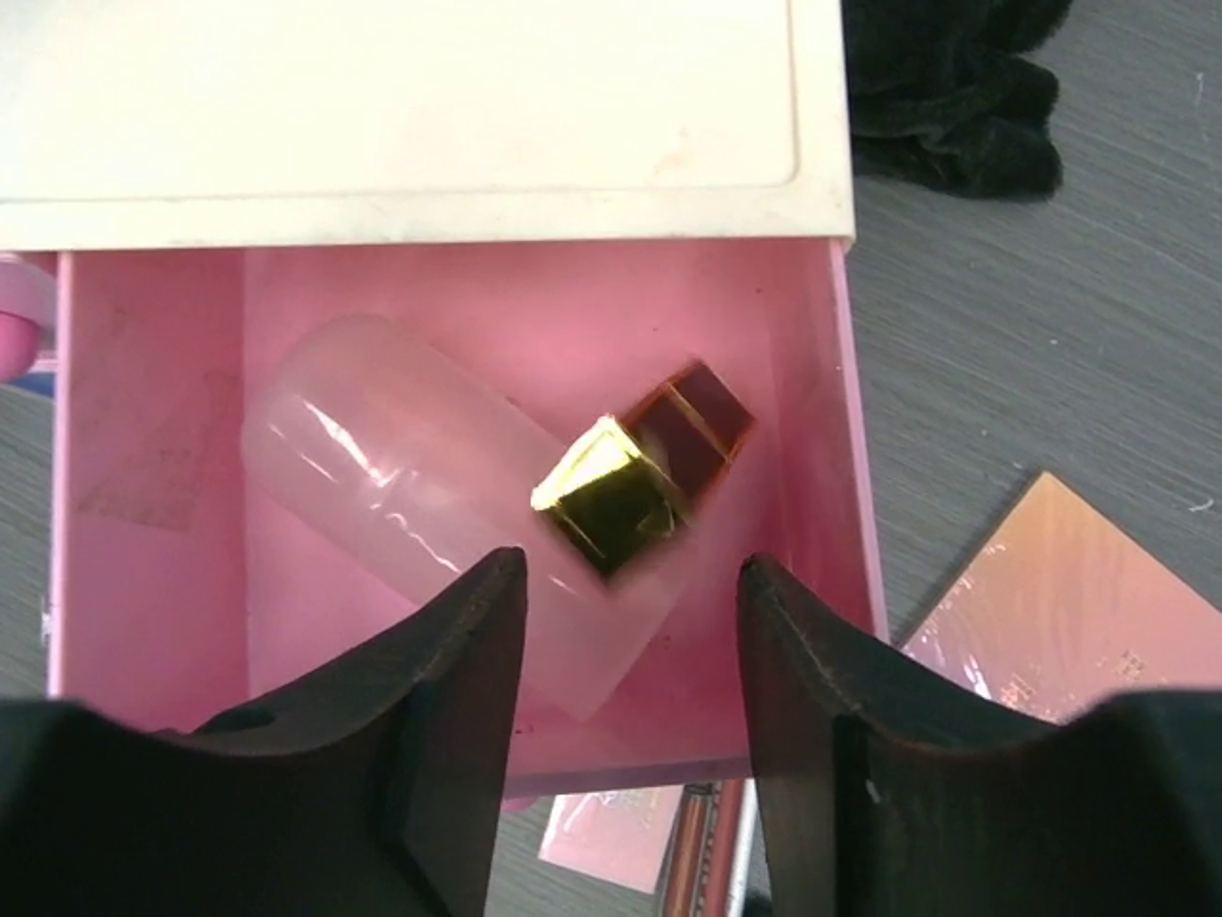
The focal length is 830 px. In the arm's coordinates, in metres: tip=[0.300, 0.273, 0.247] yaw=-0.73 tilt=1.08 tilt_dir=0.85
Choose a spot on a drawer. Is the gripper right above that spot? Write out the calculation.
Drawer: pixel (210, 600)
Going straight down, the gripper lands at: (628, 578)
Offset right in the image ≈ -0.100 m
Offset up in the image ≈ -0.004 m
Image right, in the arm's axes = (cos(yaw), sin(yaw)) = (cos(-0.73), sin(-0.73)) = (0.745, -0.667)
Image up, in the arm's axes = (-sin(yaw), cos(yaw)) = (0.667, 0.745)
Move = offset right × image right + offset up × image up = -0.100 × (0.745, -0.667) + (-0.004) × (0.667, 0.745) = (-0.077, 0.064) m
New position = tip + move = (0.300, 0.273) + (-0.077, 0.064) = (0.223, 0.337) m
Length of the move = √((-0.077)² + 0.064²) = 0.100 m
Lined up (within 0.02 m)? 0.100 ≥ 0.02, so no
